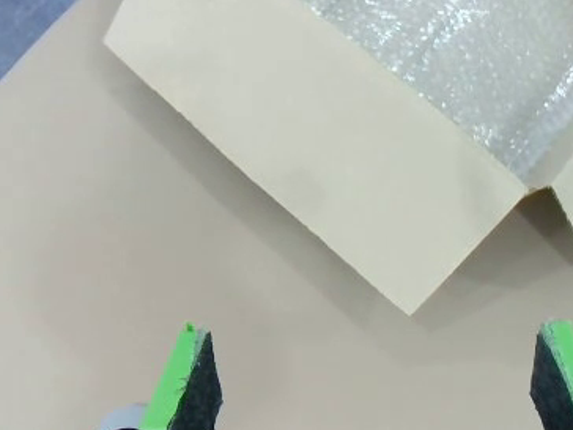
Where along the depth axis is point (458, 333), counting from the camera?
0.440 metres.
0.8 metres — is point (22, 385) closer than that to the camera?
Yes.
